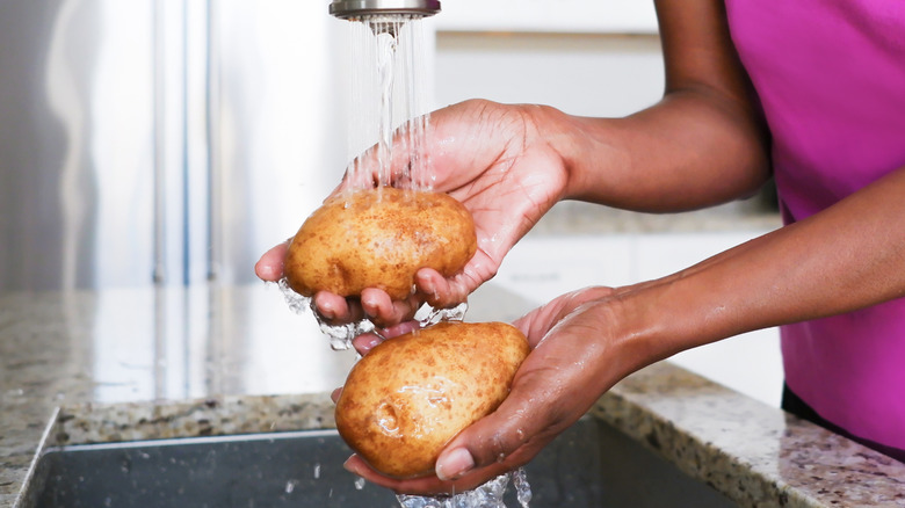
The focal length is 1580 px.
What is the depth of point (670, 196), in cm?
101.3
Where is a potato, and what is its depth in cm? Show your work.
Pixel: (426, 391)
Endpoints: (347, 442), (519, 331)
Size in the image = sqrt((519 - 347)^2 + (442 - 331)^2) = 205 px
Real size ≈ 10.5 cm
Distance from the camera = focal length * real size / size in the image = 1580 * 10.5 / 205 = 80.9 cm
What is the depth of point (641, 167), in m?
0.988
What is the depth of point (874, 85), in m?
0.884
